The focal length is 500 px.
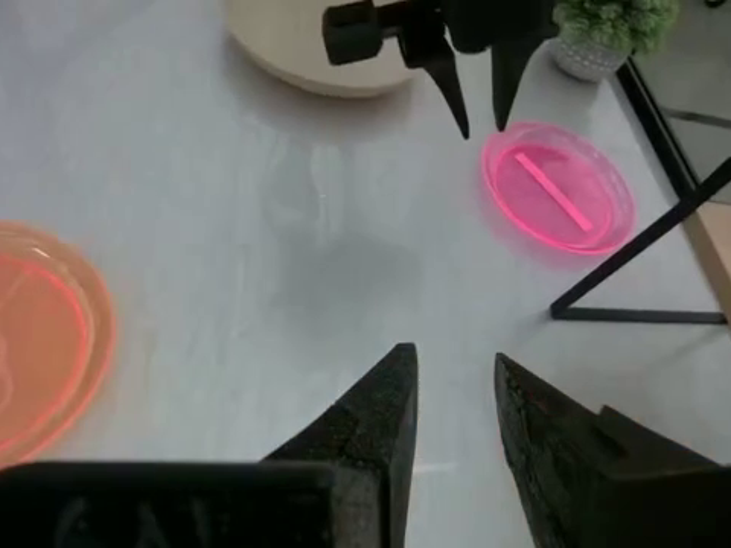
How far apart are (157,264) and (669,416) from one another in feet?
1.252

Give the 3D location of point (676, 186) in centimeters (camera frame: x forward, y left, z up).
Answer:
(49.8, -32.9, 9.3)

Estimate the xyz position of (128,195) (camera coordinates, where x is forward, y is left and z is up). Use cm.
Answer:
(35.7, 16.4, 5.5)

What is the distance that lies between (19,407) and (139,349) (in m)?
0.062

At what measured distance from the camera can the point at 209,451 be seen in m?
0.280

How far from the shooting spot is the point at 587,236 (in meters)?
0.434

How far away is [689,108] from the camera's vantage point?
205.9cm

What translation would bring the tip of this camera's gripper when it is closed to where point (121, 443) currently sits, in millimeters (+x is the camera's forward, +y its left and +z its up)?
(165, 149, -71)

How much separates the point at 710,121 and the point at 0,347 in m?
2.554

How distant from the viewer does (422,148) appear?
0.448 m

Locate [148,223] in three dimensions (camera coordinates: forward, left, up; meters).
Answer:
(0.348, 0.147, 0.035)

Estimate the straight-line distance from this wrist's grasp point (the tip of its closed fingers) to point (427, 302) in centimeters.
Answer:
25.5

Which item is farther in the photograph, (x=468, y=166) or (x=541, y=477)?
(x=468, y=166)

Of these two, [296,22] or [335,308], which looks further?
[296,22]

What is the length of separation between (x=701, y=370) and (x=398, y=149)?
0.315 metres

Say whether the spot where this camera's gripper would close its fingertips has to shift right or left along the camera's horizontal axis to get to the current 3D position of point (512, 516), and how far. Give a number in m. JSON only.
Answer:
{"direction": "right", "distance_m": 0.071}

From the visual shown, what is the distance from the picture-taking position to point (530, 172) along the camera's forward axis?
46.2 cm

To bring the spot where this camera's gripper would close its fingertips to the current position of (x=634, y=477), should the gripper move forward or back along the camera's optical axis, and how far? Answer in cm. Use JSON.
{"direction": "back", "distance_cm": 5.7}

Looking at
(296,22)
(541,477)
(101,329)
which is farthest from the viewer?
(296,22)

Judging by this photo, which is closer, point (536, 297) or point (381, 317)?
point (381, 317)

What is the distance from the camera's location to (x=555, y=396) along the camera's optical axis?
3.00 inches

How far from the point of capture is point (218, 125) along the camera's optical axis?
0.410 m

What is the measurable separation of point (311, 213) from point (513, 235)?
0.172m

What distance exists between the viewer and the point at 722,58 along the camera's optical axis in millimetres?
2411

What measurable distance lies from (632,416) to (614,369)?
0.037m

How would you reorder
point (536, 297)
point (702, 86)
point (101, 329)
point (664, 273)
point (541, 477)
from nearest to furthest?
point (541, 477) < point (101, 329) < point (536, 297) < point (664, 273) < point (702, 86)

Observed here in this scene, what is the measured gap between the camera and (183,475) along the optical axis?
37mm
